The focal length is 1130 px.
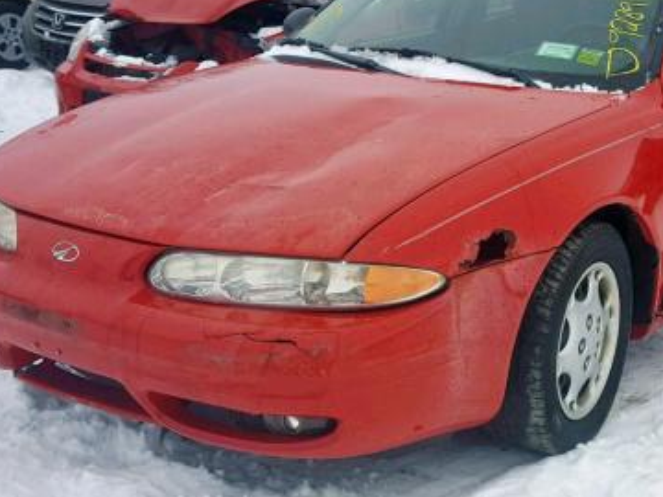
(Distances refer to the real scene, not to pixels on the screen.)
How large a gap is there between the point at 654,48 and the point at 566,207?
2.91 feet

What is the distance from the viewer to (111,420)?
11.1 ft

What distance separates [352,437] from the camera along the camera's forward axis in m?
2.66

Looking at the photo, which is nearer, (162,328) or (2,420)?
(162,328)

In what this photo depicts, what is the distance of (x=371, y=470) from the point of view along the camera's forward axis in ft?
10.5

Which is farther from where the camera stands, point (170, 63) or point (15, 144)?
point (170, 63)

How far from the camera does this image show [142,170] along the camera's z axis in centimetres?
307

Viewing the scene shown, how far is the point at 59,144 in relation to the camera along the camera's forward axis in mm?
3401

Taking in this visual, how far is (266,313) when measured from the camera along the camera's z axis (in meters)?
2.61

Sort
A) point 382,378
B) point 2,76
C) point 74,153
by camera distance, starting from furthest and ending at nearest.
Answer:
1. point 2,76
2. point 74,153
3. point 382,378

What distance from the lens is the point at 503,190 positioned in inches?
112

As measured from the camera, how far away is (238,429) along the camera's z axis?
9.14ft

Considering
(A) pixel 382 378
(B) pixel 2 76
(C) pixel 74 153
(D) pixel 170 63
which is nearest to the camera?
(A) pixel 382 378

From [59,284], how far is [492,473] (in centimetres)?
128

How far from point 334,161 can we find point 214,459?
0.93 m

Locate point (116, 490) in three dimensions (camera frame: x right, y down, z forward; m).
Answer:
(-0.56, 0.63, 3.01)

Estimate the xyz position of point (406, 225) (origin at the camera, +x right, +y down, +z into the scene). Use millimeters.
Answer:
(177, -55, 2666)

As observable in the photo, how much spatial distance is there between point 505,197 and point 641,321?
3.07ft

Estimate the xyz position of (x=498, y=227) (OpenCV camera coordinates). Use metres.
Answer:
(0.42, -0.05, 2.79)

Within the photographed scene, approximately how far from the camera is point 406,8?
4.16m

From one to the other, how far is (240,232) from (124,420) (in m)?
0.97

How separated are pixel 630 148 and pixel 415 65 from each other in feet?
2.80

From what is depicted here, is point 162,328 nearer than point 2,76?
Yes
